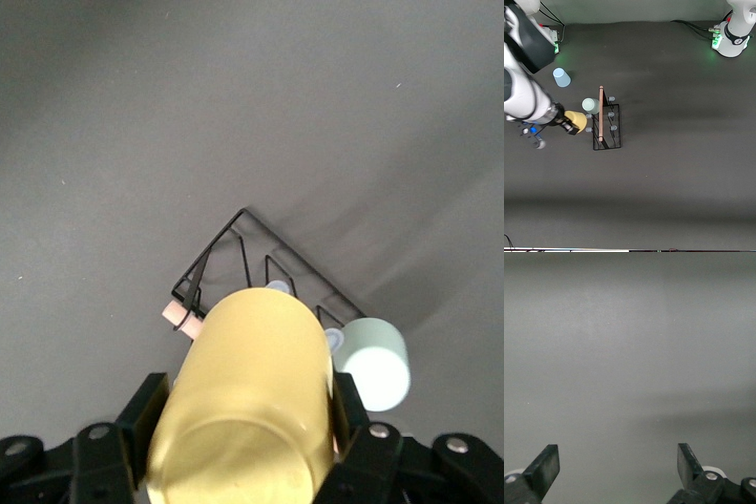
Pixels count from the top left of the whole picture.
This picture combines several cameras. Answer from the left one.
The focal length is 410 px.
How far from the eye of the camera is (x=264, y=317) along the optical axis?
6.56 inches

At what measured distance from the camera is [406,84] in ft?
1.362

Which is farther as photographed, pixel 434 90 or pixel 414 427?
pixel 414 427

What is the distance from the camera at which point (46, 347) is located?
1.662 feet

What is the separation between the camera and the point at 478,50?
0.405 meters

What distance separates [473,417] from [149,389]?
550 mm

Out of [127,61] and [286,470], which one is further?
[127,61]

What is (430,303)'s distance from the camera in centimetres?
48.9

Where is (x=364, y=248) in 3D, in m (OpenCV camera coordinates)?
(0.132, -0.004, 0.468)

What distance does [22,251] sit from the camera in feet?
1.543

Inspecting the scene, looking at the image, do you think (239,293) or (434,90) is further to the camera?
(434,90)

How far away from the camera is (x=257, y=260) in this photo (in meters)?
0.473

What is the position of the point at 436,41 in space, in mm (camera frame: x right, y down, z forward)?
(187, -214, 403)

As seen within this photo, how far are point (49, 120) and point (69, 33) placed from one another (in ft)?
0.284

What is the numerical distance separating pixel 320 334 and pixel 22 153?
0.403m

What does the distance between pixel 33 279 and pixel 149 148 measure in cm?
20.8

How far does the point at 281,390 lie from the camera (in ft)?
0.414
